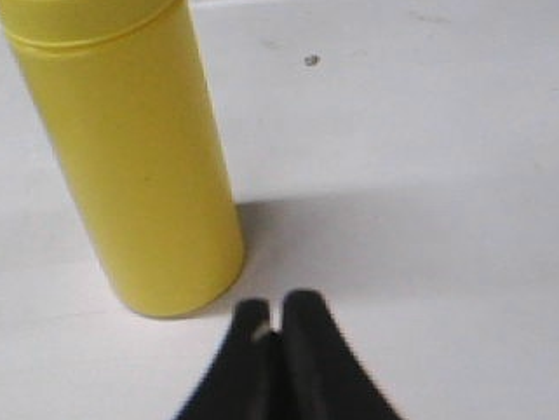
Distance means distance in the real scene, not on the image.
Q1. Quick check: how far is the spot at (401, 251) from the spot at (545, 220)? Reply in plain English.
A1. The distance is about 66 mm.

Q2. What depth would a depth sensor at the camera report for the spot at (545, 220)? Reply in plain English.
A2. Roughly 383 mm from the viewpoint.

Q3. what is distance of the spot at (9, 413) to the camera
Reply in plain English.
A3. Its depth is about 349 mm.

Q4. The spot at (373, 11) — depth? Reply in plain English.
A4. Roughly 510 mm.

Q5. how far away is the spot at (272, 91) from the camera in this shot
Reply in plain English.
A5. Close to 470 mm.

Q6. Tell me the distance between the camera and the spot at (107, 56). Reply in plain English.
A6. That's 271 mm.

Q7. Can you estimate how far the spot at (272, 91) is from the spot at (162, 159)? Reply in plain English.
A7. Looks like 173 mm.

